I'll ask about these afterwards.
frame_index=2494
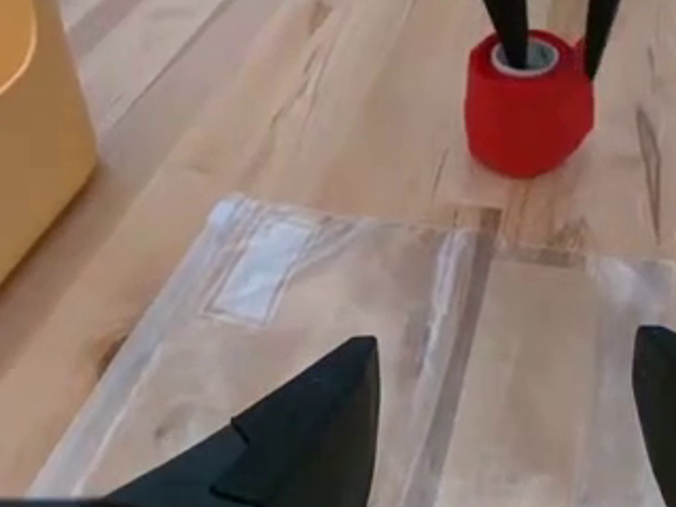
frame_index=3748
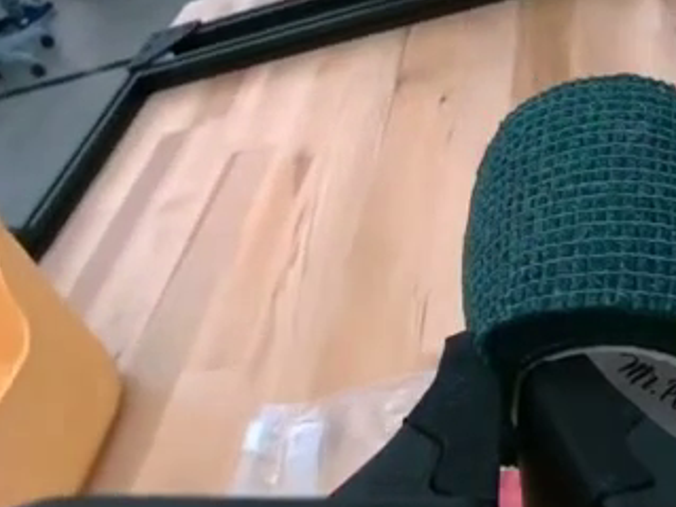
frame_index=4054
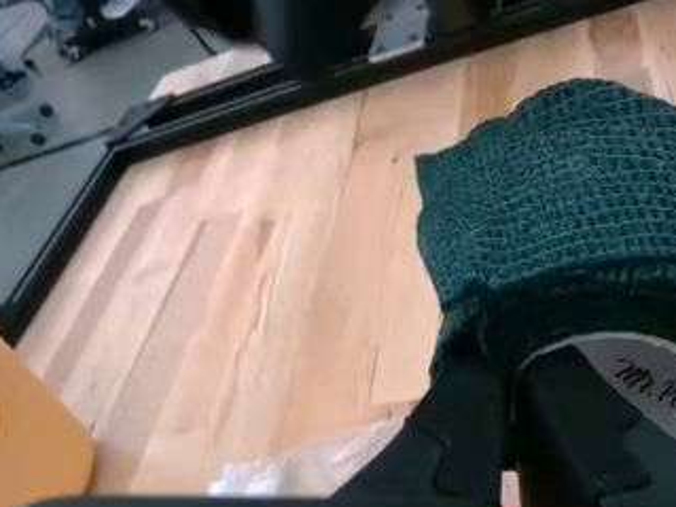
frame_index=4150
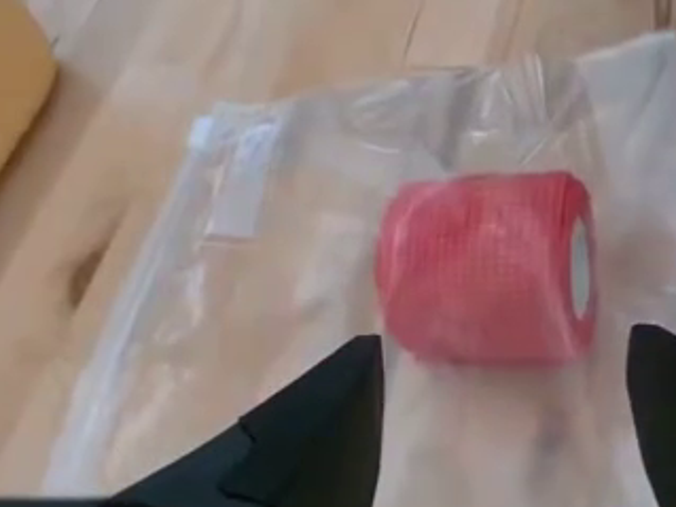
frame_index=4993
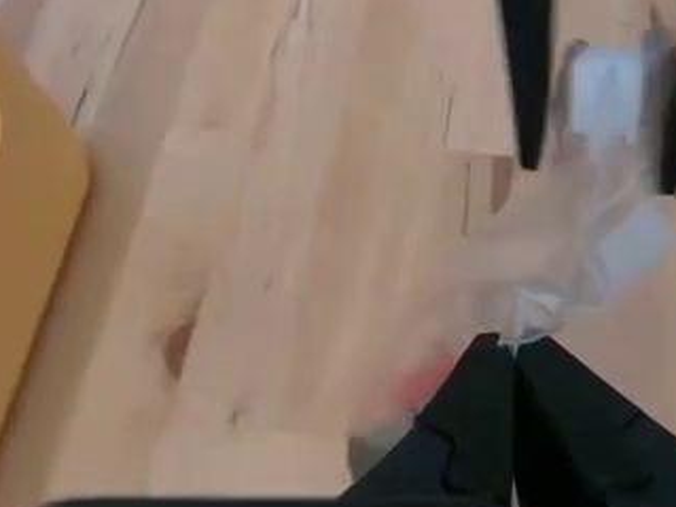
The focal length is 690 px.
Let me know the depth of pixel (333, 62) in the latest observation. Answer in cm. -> 37.0cm
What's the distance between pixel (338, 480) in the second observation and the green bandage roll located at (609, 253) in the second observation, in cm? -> 25.1cm
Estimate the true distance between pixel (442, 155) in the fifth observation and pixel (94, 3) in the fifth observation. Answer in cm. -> 23.6cm
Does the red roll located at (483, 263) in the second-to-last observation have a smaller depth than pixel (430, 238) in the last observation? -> yes
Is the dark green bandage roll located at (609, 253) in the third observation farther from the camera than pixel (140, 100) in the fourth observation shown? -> no
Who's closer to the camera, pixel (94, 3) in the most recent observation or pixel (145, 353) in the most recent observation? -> pixel (145, 353) in the most recent observation
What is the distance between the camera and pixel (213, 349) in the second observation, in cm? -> 41.5cm
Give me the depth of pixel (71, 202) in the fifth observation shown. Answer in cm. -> 35.3cm
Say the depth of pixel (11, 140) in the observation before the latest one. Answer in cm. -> 34.1cm
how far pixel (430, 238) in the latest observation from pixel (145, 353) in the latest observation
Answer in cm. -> 14.3cm
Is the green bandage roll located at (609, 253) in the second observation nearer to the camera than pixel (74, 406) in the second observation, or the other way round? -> the green bandage roll located at (609, 253) in the second observation
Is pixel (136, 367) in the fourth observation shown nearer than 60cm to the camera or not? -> yes
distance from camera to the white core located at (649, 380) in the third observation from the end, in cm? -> 9.8cm
